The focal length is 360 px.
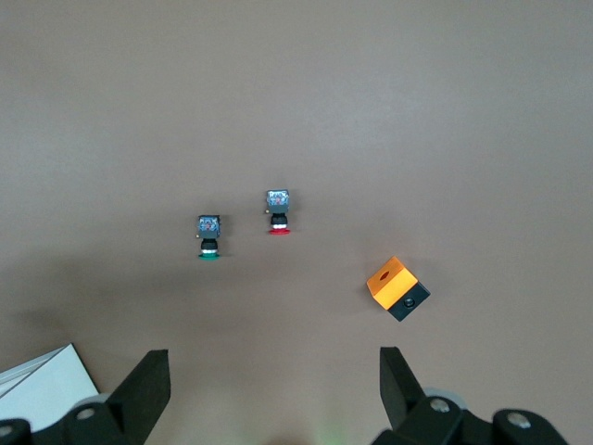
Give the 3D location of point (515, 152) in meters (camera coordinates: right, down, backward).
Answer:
(0.373, -0.123, -0.612)

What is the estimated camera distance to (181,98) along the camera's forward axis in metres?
0.613

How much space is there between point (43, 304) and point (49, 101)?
0.383 m

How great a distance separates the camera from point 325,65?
1.955 feet

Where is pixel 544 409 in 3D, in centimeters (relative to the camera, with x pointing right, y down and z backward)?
(48.4, 36.5, -70.0)

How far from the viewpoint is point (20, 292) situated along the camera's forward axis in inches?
27.12

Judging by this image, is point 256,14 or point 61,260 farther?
point 61,260

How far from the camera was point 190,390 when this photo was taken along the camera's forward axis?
71.7cm

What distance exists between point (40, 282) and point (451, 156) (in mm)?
799

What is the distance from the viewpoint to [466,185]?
62.5 cm

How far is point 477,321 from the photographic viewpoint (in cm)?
67.1

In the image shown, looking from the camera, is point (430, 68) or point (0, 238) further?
point (0, 238)

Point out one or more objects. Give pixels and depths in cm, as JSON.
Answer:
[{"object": "cabinet", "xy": [43, 384], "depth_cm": 60.8}]

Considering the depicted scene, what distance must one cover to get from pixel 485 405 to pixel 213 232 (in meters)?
0.627

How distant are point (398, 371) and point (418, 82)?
0.575 m

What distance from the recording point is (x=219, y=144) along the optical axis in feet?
2.053

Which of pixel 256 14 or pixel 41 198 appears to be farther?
pixel 41 198

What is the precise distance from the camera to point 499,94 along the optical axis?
1.953 feet
